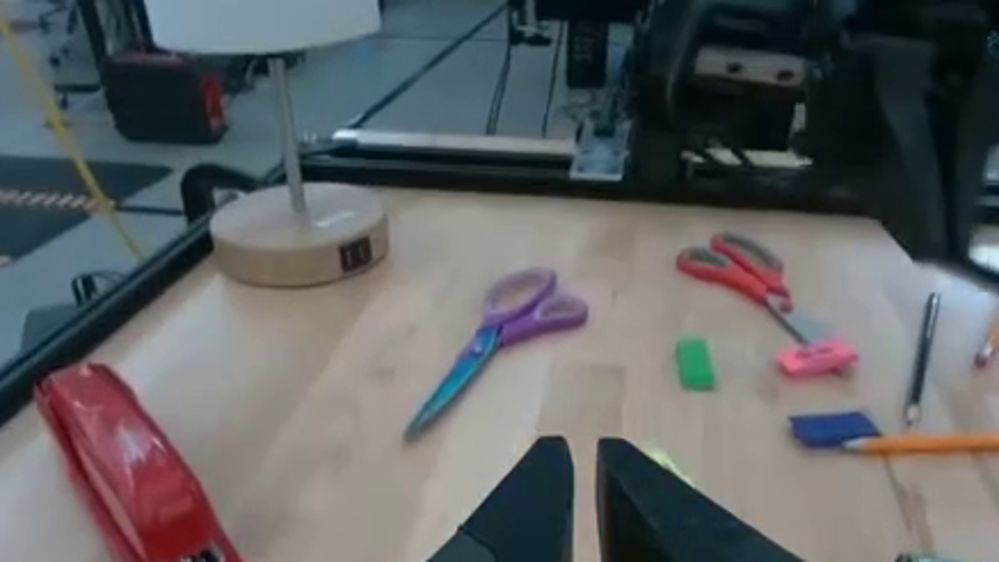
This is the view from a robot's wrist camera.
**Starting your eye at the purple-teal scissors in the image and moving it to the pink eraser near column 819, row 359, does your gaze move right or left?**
Right

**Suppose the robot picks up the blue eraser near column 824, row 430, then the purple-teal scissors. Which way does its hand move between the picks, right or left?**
Left

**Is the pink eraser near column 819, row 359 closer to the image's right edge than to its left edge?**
Yes

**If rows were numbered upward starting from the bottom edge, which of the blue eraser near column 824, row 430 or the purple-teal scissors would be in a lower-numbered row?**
The blue eraser

